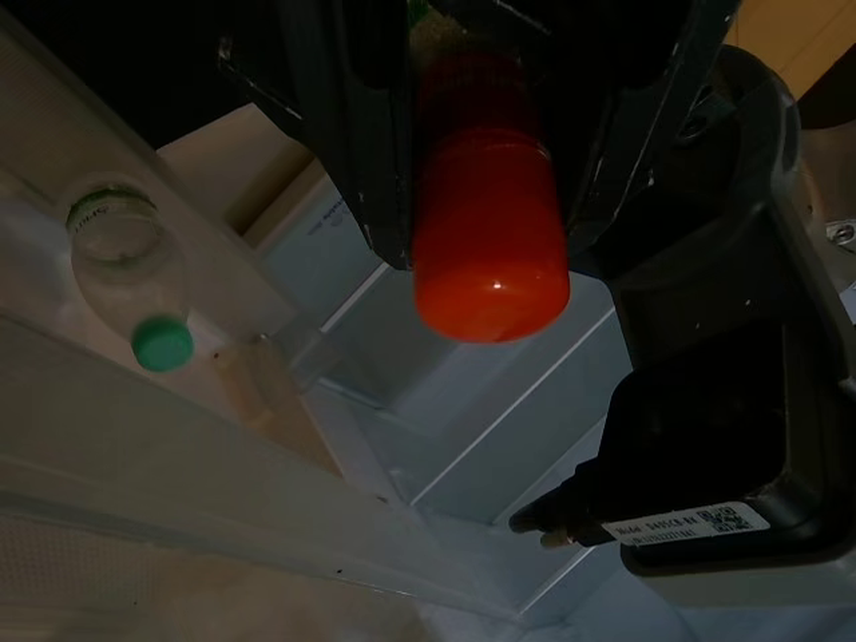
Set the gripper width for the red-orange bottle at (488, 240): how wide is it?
Approximately 21 millimetres
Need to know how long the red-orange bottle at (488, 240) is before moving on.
Approximately 46 millimetres
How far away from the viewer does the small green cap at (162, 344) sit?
Approximately 269 millimetres
